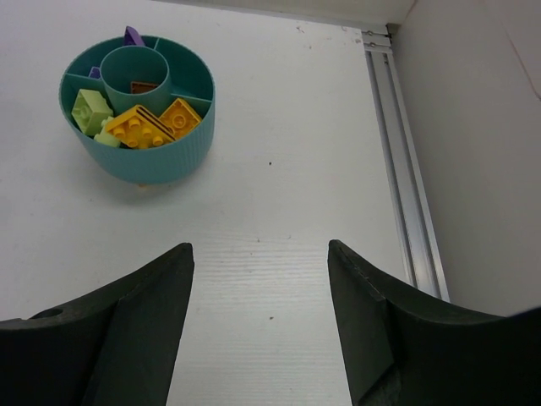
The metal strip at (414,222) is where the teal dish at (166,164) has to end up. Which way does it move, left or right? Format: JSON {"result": "right"}
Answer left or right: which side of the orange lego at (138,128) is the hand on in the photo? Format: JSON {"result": "right"}
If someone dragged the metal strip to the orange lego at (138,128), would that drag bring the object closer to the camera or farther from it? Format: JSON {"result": "closer"}
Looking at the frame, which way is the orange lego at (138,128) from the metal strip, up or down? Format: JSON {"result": "up"}
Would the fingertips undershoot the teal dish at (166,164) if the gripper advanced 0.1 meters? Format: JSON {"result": true}
